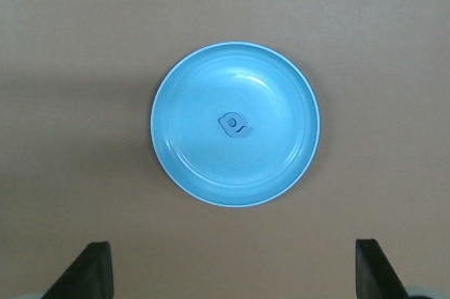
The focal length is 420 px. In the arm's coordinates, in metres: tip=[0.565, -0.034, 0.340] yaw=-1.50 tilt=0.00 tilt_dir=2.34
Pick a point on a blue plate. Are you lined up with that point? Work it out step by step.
Blue plate: at (234, 115)
Spot straight below the gripper: (250, 112)
Gap right in the image ≈ -0.019 m
Gap up in the image ≈ -0.003 m
Image right, in the arm's axes = (cos(yaw), sin(yaw)) = (cos(-1.50), sin(-1.50)) = (0.071, -0.997)
Image up, in the arm's axes = (-sin(yaw), cos(yaw)) = (0.997, 0.071)
Move = gap right × image right + gap up × image up = -0.019 × (0.071, -0.997) + (-0.003) × (0.997, 0.071) = (-0.004, 0.019) m
Target = tip + move = (0.565, -0.034) + (-0.004, 0.019) = (0.561, -0.015) m
Distance to move = √((-0.004)² + 0.019²) = 0.019 m
Lined up (within 0.02 m)? 0.019 < 0.02, so yes
